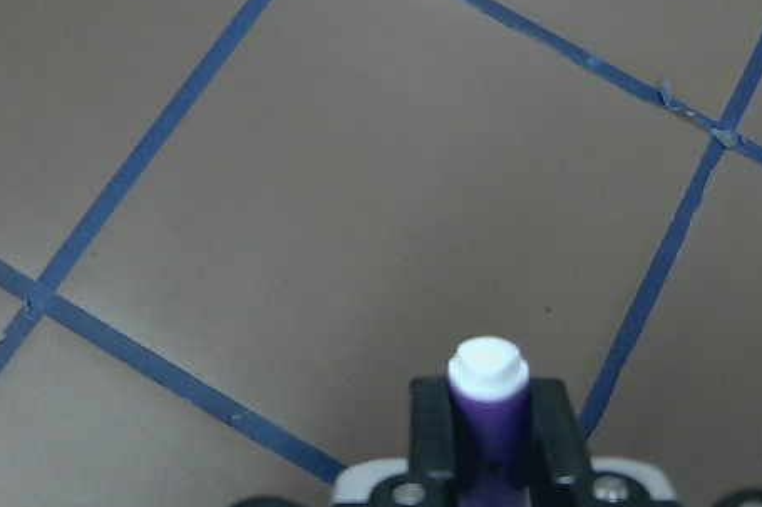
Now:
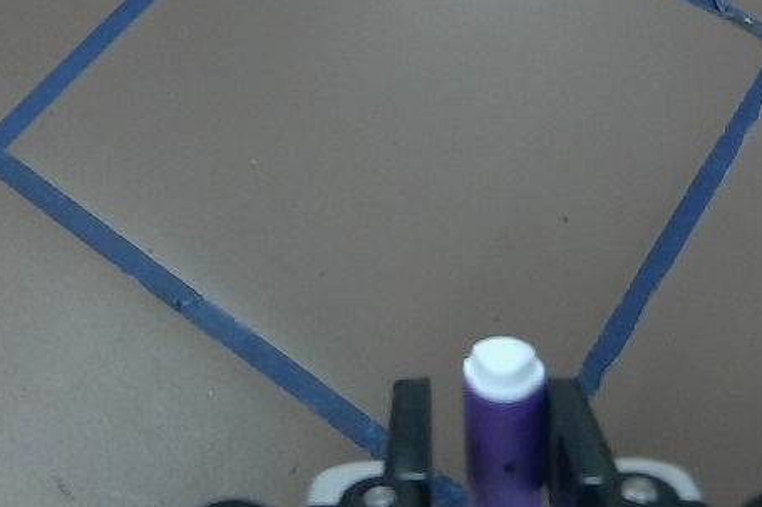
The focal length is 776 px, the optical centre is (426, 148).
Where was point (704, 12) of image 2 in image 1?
[653, 107]
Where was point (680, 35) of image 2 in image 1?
[633, 131]
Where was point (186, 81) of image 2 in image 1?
[209, 211]
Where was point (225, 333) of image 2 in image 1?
[271, 440]
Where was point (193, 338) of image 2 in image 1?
[245, 448]
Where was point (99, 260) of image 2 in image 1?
[154, 386]
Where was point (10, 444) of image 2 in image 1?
out of view
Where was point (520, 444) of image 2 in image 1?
moved
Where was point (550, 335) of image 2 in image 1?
hidden
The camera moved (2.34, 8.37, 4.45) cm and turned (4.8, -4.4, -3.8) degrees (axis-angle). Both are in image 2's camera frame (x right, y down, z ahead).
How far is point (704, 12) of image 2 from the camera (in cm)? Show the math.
Same point in image 1: (653, 107)
Lens distortion: small
With the camera's turn undone = (653, 107) rotated by (-4.8, 4.4, 3.8) degrees = (719, 189)
Parallax in y = 189 - 12 = 177 px
Pixels from centre = 189 - 148 = 41 px
Depth = (focal length * move down - pixels from centre * move ahead) / parallax = (776 * 8.37 - 41 * 4.45) / 177 = (6495.12 - 182.45) / 177 = 6312.67 / 177 = 35.7 cm
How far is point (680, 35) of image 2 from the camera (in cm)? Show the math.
Same point in image 1: (633, 131)
Lens distortion: small
With the camera's turn undone = (633, 131) rotated by (-4.8, 4.4, 3.8) degrees = (697, 213)
Parallax in y = 213 - 35 = 178 px
Pixels from centre = 213 - 148 = 65 px
Depth = (focal length * move down - pixels from centre * move ahead) / parallax = (776 * 8.37 - 65 * 4.45) / 178 = (6495.12 - 289.25) / 178 = 6205.87 / 178 = 34.9 cm
